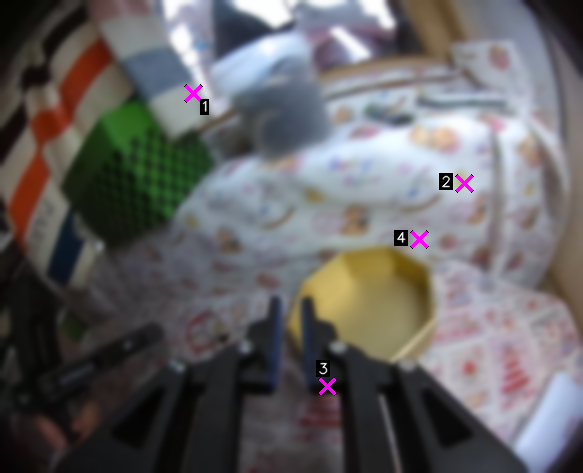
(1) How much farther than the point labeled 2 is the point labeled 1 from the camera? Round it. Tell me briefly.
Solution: Estimated 5 cm.
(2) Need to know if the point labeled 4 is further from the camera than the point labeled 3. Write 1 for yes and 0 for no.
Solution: 1
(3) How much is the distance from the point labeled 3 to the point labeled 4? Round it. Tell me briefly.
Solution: Approximately 19 cm.
